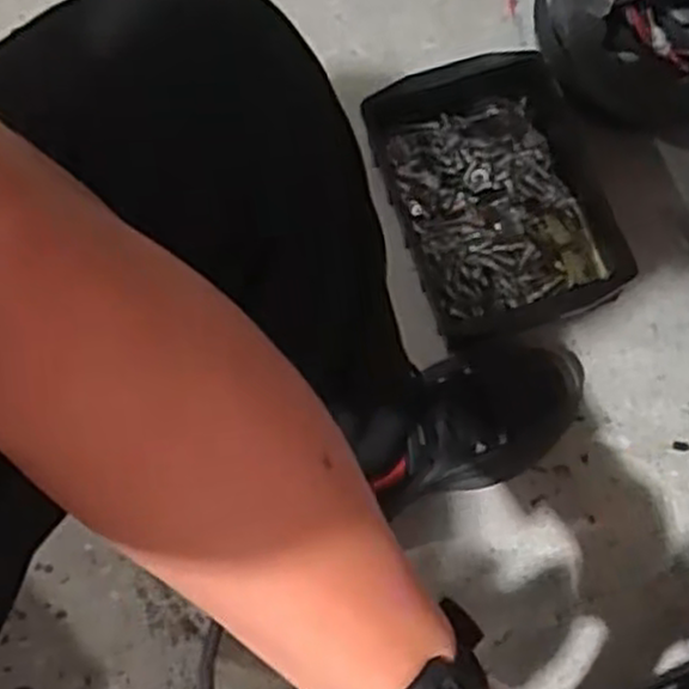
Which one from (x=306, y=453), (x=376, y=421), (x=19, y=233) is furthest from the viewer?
(x=376, y=421)

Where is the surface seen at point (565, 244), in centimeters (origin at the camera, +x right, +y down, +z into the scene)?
(19.8, -8.9, 77.1)

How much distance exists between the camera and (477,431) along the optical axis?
678 millimetres

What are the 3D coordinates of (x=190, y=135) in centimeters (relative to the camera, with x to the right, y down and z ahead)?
(-5.3, -7.4, 32.3)

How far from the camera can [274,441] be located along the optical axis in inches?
9.96

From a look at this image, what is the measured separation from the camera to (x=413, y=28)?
0.91 m

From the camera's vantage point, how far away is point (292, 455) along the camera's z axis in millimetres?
258

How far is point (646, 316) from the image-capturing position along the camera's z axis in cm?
77.4

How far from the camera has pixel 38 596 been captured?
74.5 cm

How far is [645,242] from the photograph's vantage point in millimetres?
789

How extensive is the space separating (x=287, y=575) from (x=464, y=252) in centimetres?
54.5

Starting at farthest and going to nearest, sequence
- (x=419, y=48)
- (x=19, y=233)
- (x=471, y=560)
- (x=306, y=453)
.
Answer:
(x=419, y=48) → (x=471, y=560) → (x=306, y=453) → (x=19, y=233)

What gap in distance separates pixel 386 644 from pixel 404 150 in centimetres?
60.4

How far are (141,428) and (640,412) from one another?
60.9 cm

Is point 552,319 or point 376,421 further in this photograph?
point 552,319

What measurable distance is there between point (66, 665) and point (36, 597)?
0.06m

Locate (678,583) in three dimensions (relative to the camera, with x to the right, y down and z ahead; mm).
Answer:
(280, 200, 700)

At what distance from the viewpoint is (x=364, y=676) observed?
0.29m

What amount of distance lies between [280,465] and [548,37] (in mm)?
648

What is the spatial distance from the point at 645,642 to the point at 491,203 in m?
0.40

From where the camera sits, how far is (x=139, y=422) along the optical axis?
231 mm

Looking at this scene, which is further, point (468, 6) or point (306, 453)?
point (468, 6)

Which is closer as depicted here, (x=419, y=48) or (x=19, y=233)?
(x=19, y=233)
